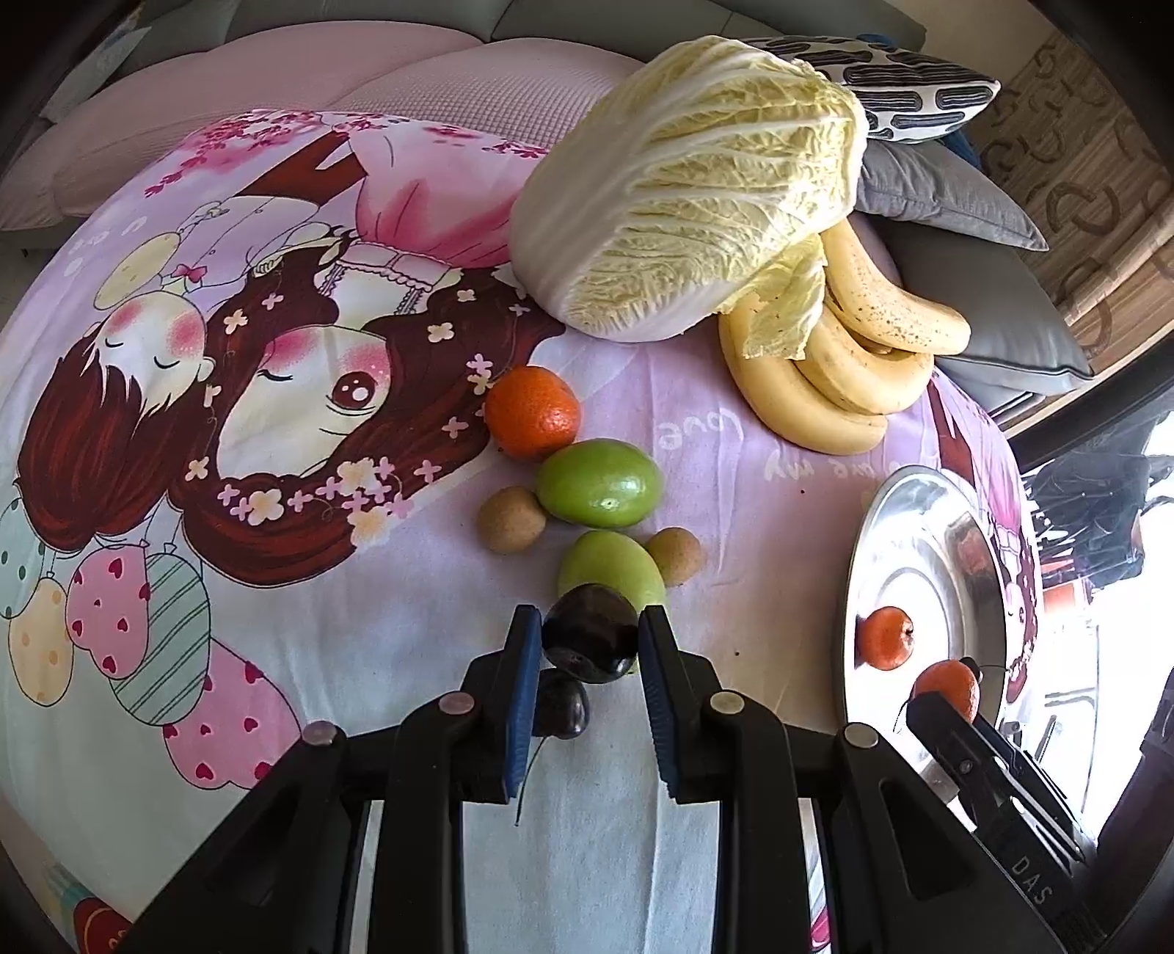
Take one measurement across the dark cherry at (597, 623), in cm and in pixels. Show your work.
Actual span ≈ 2.7 cm
Edges: (572, 675), (614, 590)
Span in pixels = √((614 - 572)² + (675 - 590)²) = 95 px
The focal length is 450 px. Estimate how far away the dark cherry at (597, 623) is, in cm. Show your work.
Distance = focal length · actual span / span in pixels = 450 · 2.7 / 95 = 12.8 cm
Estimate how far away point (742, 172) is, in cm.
10.9
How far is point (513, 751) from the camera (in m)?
0.073
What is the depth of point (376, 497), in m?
0.166
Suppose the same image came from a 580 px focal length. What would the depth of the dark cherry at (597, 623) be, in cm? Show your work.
Distance = focal length · actual span / span in pixels = 580 · 2.7 / 95 = 16.5 cm
